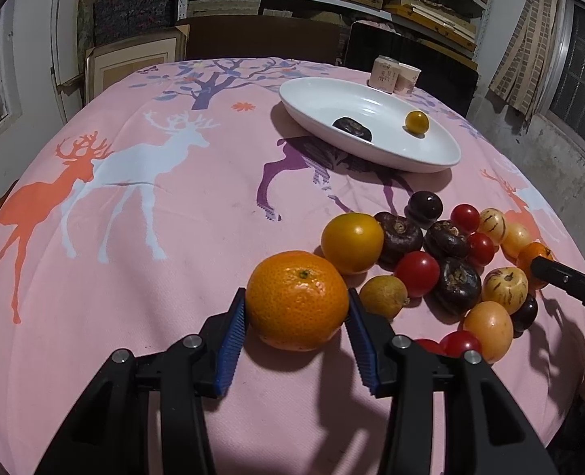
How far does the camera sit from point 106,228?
0.147 m

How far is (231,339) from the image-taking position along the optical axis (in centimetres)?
8.6

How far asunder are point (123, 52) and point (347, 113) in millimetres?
1389

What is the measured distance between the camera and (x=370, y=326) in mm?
87

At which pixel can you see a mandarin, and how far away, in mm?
(297, 301), 96 mm

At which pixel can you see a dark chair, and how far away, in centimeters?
[441,72], 110.6 centimeters

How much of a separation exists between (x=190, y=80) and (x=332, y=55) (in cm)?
111.3

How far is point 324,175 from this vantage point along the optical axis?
0.225 metres

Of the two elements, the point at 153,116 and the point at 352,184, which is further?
the point at 153,116

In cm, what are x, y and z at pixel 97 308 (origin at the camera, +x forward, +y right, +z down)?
(11.0, -11.6, 4.3)

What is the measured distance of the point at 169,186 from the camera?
0.180 m

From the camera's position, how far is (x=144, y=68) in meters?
0.458

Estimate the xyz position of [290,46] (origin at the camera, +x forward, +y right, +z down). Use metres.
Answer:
(1.057, -0.012, -1.033)

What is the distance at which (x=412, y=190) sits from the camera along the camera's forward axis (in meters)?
0.231

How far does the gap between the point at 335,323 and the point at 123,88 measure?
538 mm

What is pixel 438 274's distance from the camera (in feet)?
0.454

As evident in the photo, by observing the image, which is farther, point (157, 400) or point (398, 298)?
point (398, 298)

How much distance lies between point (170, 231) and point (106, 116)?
270mm

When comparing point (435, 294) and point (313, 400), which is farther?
point (435, 294)
